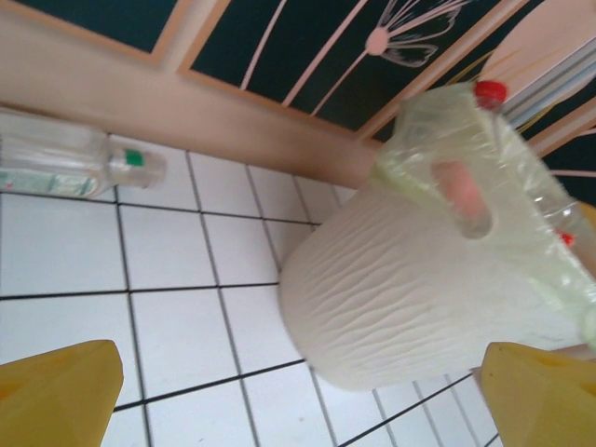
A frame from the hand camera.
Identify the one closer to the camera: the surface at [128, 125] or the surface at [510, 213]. The surface at [510, 213].
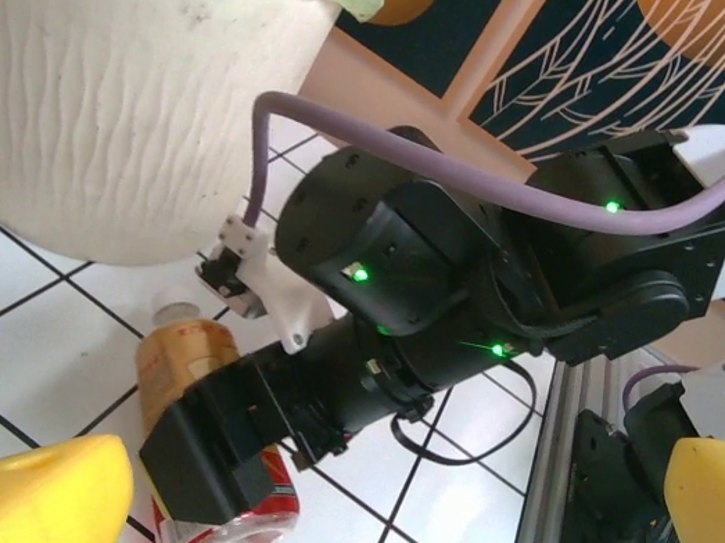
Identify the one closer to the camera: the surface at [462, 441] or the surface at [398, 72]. The surface at [462, 441].
